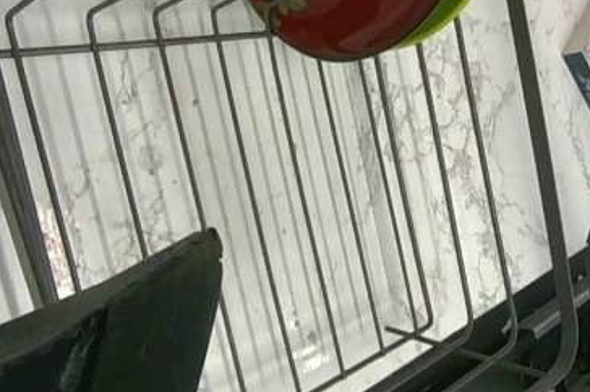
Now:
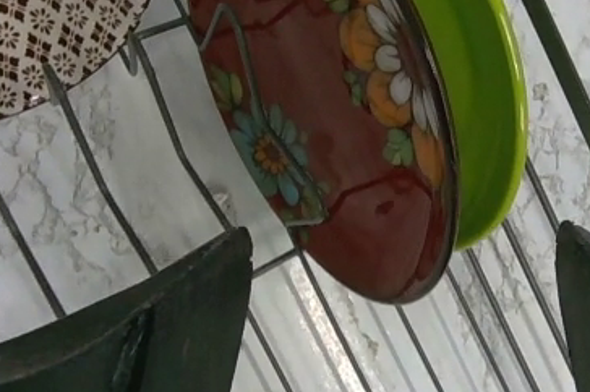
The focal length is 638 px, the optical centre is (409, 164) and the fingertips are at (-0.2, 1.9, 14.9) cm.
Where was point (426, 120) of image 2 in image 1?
out of view
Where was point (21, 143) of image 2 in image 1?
out of view
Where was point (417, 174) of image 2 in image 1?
out of view
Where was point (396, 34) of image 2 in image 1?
out of view
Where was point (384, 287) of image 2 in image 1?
[346, 46]
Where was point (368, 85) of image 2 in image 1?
out of view
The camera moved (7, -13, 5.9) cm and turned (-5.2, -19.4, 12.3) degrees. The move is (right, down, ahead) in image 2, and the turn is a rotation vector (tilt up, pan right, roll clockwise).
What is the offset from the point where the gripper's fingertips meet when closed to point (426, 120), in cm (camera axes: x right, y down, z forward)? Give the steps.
Match in image 1: out of view, so can't triangulate
Depth by eye ≈ 17.9 cm
Right of the camera = (x − centre x) × depth ÷ focal length = (426 − 409) × 17.9 ÷ 638 = 0.5 cm
Down from the camera = (y − centre y) × depth ÷ focal length = (120 − 164) × 17.9 ÷ 638 = -1.2 cm
Offset = (right, down, depth) − fingertips = (0.5, -1.2, 17.9) − (-0.2, 1.9, 14.9) = (0.7, -3.1, 3.0) cm
Between the fingers? no
